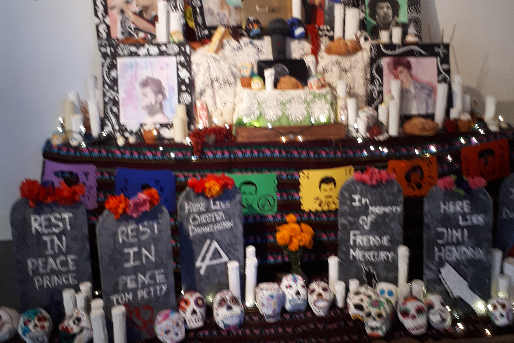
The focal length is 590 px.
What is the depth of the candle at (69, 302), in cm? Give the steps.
Endpoints: (65, 288), (68, 315)
Real size ≈ 12.1 cm
Apparent size = √((68 - 65)² + (315 - 288)²) = 27 px
Depth = focal length × real size / apparent size = 590 × 12.1 / 27 = 264.4 cm
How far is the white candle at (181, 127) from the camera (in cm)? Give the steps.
Endpoints: (179, 117), (181, 142)
Real size ≈ 13.2 cm
Apparent size = √((181 - 179)² + (142 - 117)²) = 25 px
Depth = focal length × real size / apparent size = 590 × 13.2 / 25 = 311.5 cm
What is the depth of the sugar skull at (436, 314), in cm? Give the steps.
Endpoints: (434, 293), (442, 329)
Real size ≈ 15.2 cm
Apparent size = √((442 - 434)² + (329 - 293)²) = 37 px
Depth = focal length × real size / apparent size = 590 × 15.2 / 37 = 242.4 cm
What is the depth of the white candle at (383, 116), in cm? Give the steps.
Endpoints: (381, 103), (388, 127)
Real size ≈ 13.8 cm
Apparent size = √((388 - 381)² + (127 - 103)²) = 25 px
Depth = focal length × real size / apparent size = 590 × 13.8 / 25 = 325.7 cm
